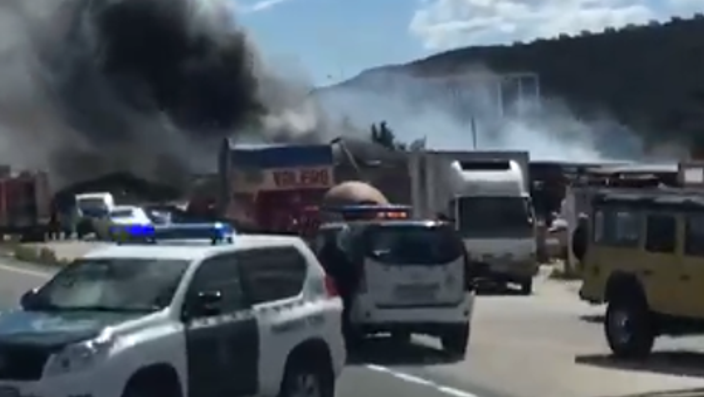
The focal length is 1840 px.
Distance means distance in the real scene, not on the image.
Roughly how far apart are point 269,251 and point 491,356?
30.6ft

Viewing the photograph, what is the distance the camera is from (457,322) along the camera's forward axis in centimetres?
2387

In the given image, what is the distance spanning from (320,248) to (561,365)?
12.4ft

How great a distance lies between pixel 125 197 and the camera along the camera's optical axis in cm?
7808

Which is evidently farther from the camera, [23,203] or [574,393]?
[23,203]

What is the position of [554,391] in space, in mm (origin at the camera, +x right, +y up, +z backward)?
(2161, -2064, -19779)

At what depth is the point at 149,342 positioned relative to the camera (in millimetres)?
13198

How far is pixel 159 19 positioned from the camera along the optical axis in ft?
254

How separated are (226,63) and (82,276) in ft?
211

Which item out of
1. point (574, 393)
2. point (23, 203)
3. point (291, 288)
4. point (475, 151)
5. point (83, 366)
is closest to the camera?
point (83, 366)

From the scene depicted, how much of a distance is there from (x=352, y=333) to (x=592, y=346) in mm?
3541

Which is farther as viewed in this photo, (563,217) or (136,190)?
(136,190)

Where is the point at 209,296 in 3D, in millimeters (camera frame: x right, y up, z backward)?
(-1079, -741, -13975)

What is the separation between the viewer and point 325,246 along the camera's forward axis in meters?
24.5

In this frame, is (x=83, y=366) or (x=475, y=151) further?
(x=475, y=151)

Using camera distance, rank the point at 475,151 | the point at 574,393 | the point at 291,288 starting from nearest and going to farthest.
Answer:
the point at 291,288 < the point at 574,393 < the point at 475,151

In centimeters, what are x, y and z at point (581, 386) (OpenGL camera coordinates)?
(250, -205, -2016)

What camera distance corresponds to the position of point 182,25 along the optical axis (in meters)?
77.8

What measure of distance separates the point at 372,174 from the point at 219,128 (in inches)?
979

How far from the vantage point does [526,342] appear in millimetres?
26306

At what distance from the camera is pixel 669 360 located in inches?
914

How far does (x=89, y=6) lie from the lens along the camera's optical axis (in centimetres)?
7688

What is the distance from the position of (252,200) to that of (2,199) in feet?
87.8
